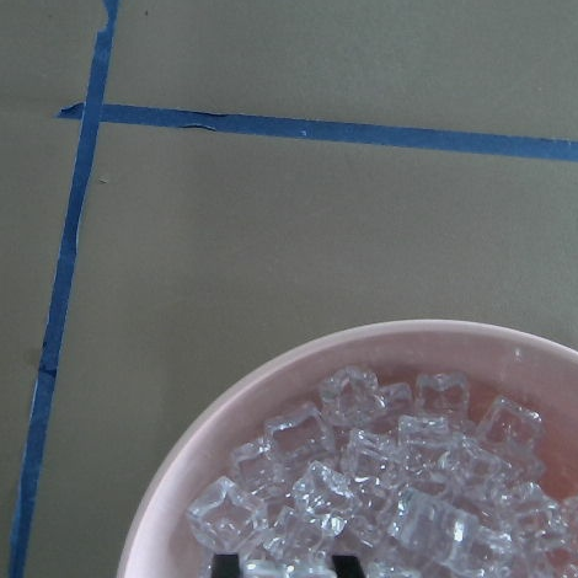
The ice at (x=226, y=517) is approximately 3 centimetres in width.
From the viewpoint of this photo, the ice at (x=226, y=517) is 23 centimetres away.
